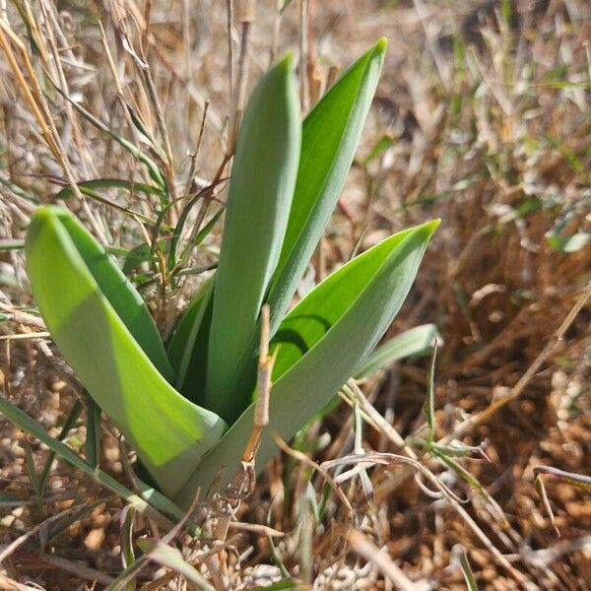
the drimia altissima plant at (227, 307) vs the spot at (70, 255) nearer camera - the spot at (70, 255)
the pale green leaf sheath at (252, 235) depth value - 16 inches
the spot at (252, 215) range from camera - 16 inches
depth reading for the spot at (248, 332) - 17 inches
